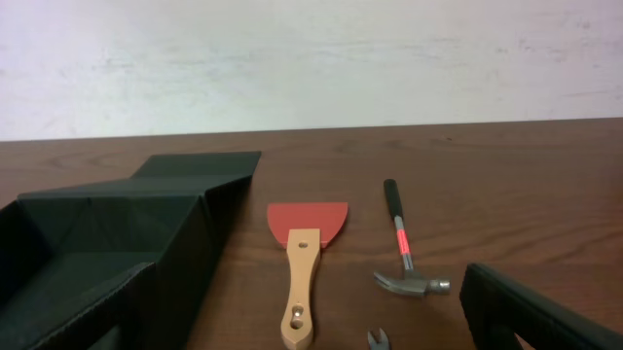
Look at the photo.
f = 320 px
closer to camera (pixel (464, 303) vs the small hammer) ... pixel (464, 303)
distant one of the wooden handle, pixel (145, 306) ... the wooden handle
